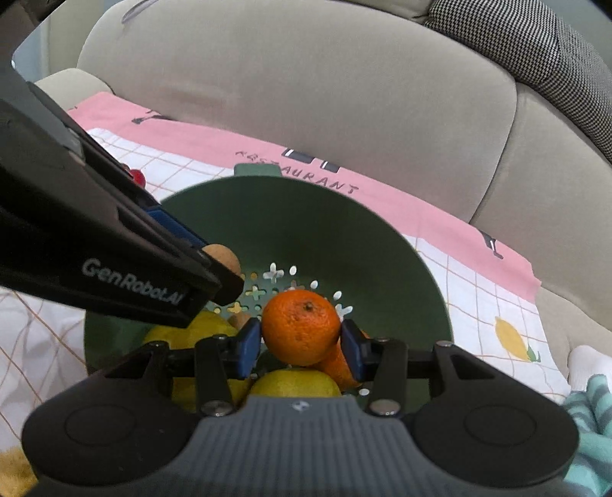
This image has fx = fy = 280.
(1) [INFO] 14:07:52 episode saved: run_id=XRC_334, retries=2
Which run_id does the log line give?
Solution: XRC_334
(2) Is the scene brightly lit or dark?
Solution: The scene is brightly lit, with what looks like daylight.
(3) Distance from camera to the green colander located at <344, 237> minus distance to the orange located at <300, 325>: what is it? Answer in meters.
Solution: 0.078
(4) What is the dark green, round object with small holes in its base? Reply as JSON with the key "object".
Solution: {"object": "colander"}
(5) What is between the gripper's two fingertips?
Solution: a round orange fruit
